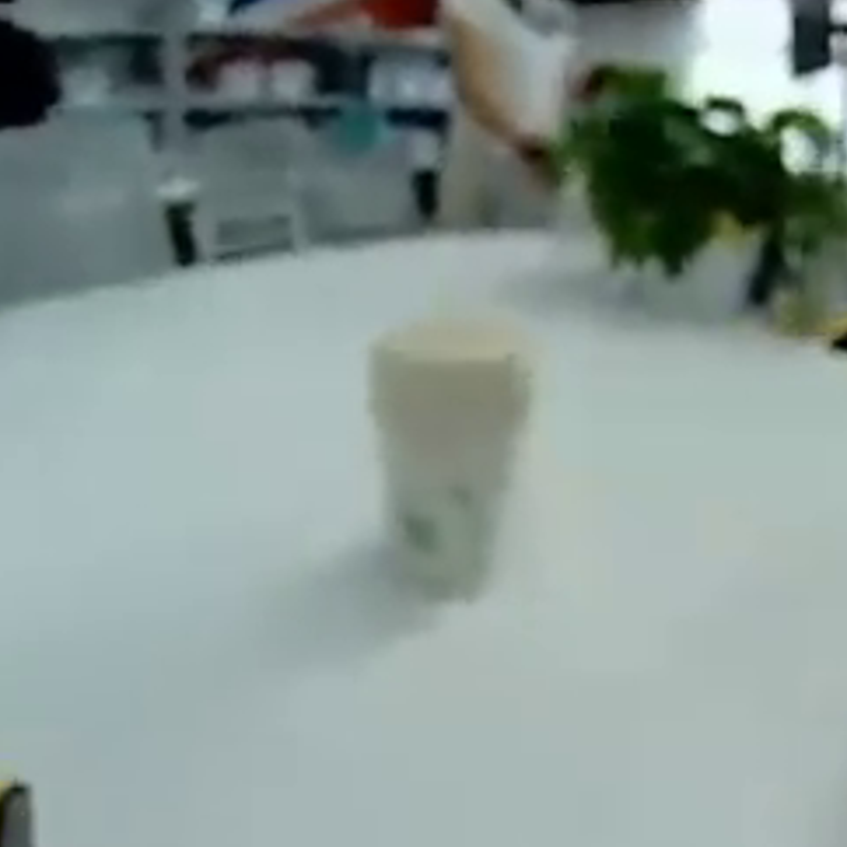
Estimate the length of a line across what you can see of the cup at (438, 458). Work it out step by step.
True span ~ 5.7 cm
Edges: (383, 458), (516, 458)
Apparent span = 516 - 383 = 133 px
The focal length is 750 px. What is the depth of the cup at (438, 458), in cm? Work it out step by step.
Depth = focal length * true span / apparent span = 750 * 5.7 / 133 = 32.1 cm
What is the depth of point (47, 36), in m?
3.899
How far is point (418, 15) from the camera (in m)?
5.562
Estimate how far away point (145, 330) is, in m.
0.755
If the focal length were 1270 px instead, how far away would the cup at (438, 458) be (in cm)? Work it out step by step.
Depth = focal length * true span / apparent span = 1270 * 5.7 / 133 = 54.4 cm
